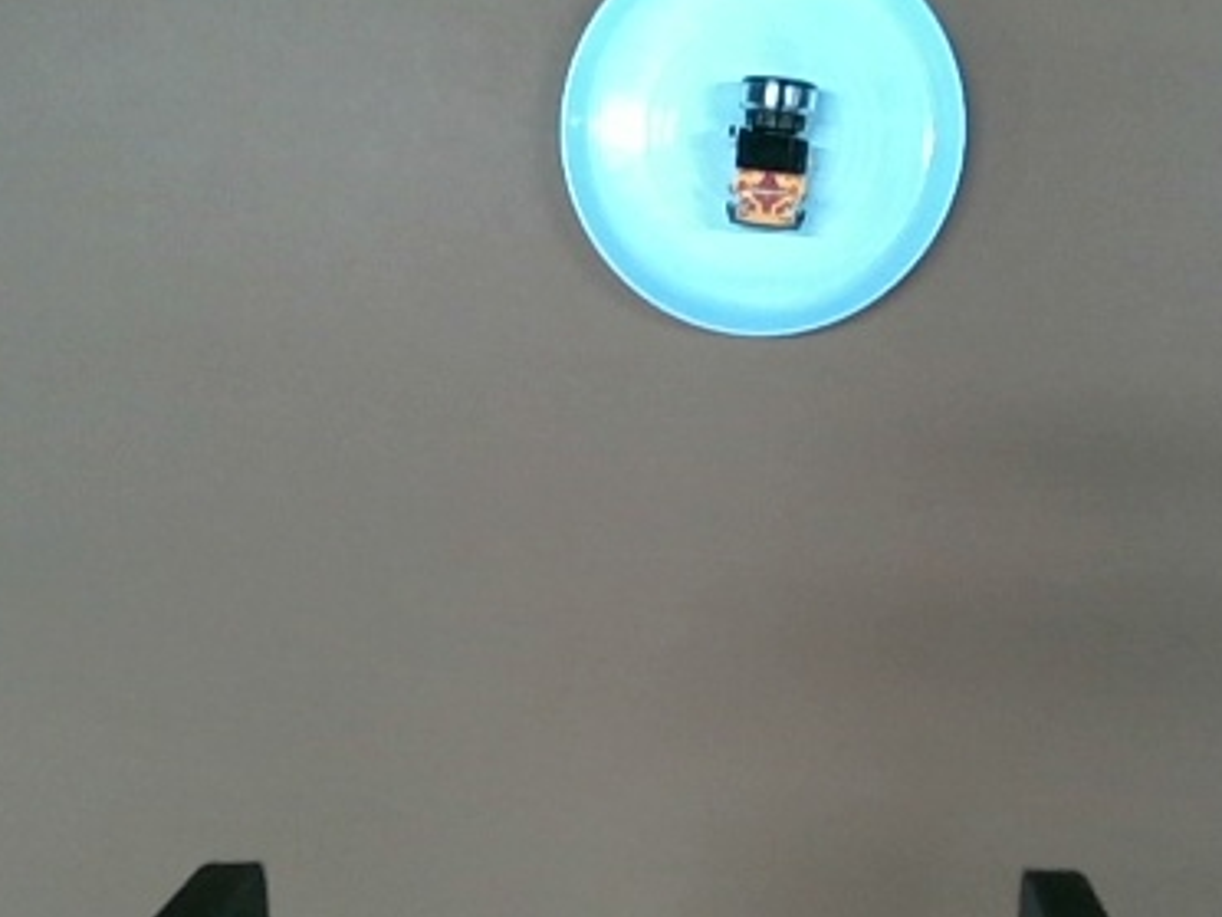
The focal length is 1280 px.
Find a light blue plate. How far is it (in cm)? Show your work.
Pixel: (730, 1)
Edge pixels: (563, 128), (964, 128)
Apparent size = 964 - 563 = 401 px
Actual size ≈ 18.4 cm
Distance from the camera = focal length · actual size / apparent size = 1280 · 18.4 / 401 = 58.7 cm
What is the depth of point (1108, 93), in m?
0.590
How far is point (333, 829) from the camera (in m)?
0.665
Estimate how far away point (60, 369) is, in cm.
62.9
